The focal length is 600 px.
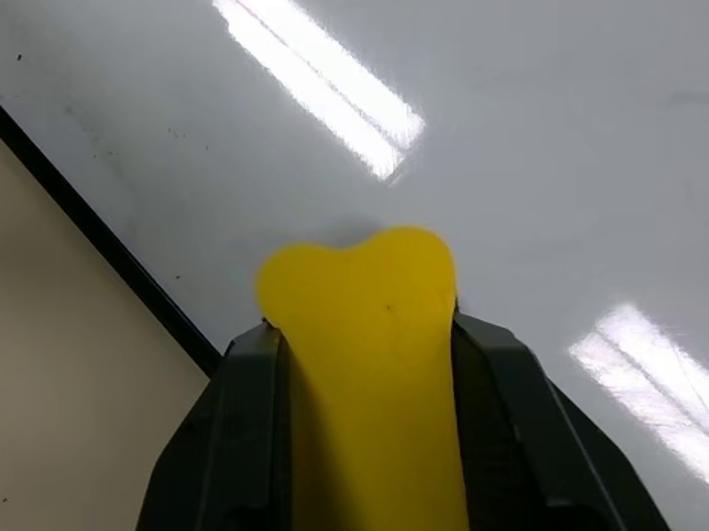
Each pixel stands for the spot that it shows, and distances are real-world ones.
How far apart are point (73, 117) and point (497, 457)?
10.4cm

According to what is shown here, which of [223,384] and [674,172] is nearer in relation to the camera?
[223,384]

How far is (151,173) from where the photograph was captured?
11.8cm

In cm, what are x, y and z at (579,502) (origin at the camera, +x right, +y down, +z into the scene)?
(2.3, 2.5, 6.3)

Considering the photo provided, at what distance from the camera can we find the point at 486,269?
0.11 metres

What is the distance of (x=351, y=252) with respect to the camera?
3.71 inches

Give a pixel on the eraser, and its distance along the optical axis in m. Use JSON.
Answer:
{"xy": [371, 407], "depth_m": 0.087}

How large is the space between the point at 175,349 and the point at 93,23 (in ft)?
0.23

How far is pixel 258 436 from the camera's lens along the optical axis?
0.218ft

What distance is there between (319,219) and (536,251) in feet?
0.13

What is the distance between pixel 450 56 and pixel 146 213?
67 mm

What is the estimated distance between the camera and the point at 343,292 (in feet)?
0.30

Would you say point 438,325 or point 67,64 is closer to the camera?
point 438,325

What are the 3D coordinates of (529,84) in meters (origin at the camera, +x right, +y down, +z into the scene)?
(0.033, -0.034, 0.117)

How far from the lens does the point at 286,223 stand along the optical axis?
0.381 feet

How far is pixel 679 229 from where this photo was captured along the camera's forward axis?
0.369ft

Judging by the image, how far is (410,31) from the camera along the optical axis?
0.12 metres
